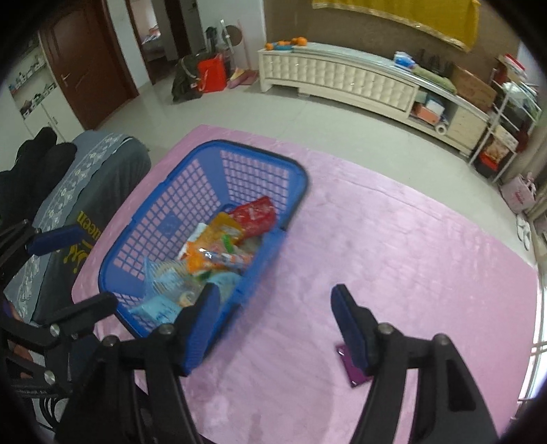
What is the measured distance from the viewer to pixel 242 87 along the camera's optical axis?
1.574m

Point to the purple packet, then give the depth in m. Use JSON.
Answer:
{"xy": [352, 372], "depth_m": 0.220}

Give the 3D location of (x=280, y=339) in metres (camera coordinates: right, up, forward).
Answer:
(0.010, -0.161, 0.259)

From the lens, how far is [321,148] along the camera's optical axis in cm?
107.8

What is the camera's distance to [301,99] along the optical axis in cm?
137.5

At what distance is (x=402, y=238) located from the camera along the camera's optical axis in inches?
12.72

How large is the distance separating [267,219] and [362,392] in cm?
29.7

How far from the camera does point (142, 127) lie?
145.2cm

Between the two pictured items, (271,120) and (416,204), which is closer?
(416,204)

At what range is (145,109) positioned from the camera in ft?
5.447

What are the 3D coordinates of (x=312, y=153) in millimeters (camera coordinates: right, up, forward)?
(83, 150, 437)

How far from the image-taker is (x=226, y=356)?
0.247 metres

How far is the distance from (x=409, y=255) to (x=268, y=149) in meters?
0.358

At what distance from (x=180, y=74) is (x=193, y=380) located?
195.9 cm

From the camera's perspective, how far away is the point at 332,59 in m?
1.027

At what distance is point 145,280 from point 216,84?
1856mm

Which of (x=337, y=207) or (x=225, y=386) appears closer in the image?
(x=225, y=386)

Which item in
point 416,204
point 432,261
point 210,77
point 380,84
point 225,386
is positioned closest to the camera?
point 225,386
